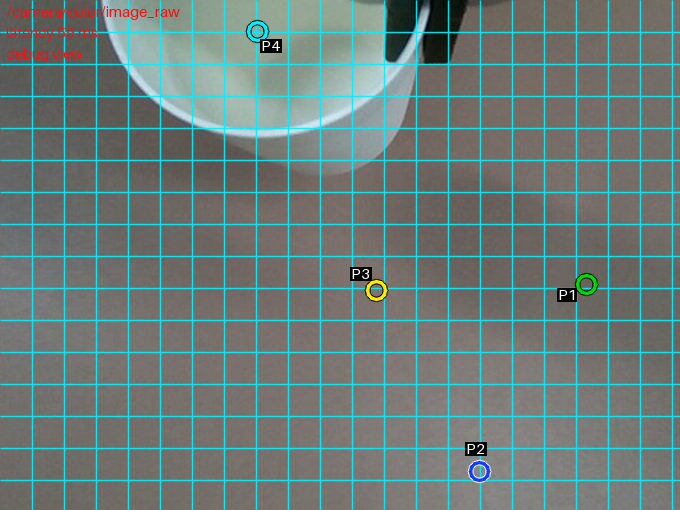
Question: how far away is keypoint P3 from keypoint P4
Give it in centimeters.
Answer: It's about 14.4 cm.

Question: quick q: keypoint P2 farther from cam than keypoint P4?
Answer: Yep.

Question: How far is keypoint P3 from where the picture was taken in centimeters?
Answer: Its depth is about 30.2 cm.

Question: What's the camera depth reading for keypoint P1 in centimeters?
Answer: Looks like 30.6 cm.

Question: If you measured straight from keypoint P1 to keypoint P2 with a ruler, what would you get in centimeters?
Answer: That's roughly 11.1 cm.

